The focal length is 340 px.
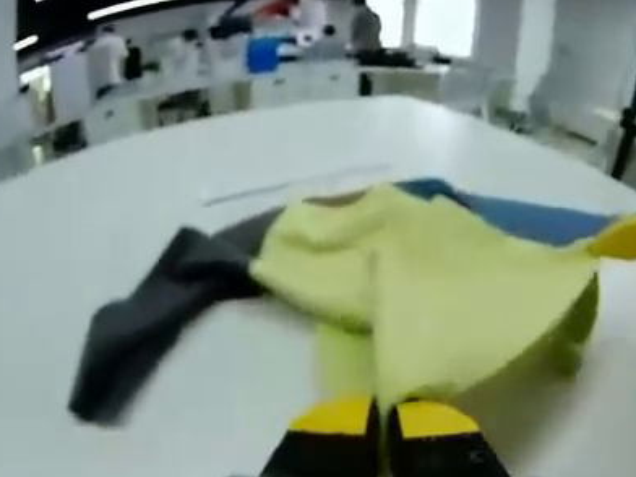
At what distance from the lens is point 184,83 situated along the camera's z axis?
6.514 feet

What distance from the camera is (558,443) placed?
0.476ft

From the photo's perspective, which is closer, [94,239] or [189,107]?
[94,239]

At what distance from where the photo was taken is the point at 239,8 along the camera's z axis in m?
5.102

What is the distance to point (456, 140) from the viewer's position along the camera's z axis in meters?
0.669

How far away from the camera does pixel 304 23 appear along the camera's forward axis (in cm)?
510.1

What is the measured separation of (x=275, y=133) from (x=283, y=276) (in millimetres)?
511

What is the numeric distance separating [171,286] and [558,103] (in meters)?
4.998

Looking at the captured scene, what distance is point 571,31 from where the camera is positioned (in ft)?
9.837

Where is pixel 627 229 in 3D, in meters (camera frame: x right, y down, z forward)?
(0.197, -0.008, 0.157)

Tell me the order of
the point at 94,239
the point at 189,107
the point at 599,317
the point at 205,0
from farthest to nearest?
the point at 205,0
the point at 189,107
the point at 94,239
the point at 599,317

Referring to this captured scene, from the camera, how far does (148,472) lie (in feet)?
0.509

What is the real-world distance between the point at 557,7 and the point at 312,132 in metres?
4.877

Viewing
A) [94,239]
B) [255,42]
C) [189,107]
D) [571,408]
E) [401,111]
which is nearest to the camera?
[571,408]

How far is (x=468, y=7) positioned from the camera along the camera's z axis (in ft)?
12.835

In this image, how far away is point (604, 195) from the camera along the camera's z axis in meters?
0.440

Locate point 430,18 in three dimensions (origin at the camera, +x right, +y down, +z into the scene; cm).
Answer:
(165.9, -362.6, 459.2)

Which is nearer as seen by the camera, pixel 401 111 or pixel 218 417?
pixel 218 417

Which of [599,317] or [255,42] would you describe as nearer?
[599,317]

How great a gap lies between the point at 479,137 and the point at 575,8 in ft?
15.001

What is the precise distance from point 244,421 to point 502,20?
4.622 m

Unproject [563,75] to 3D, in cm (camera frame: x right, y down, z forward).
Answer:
(312.6, -225.4, 334.3)

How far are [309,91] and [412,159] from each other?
6.380ft
